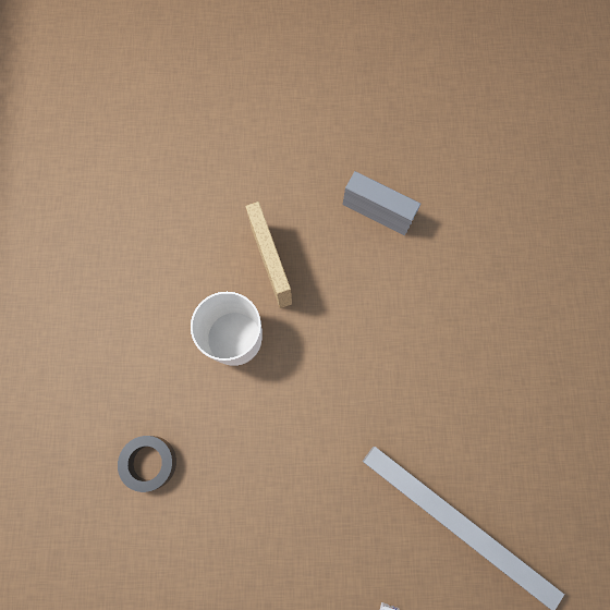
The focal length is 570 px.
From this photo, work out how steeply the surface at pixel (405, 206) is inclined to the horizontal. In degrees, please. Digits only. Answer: 0
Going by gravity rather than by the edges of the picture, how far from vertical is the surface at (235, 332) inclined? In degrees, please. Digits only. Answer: 90
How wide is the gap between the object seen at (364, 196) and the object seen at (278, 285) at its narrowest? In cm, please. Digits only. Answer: 8.8
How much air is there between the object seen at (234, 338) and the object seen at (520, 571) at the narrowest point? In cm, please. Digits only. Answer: 14.5
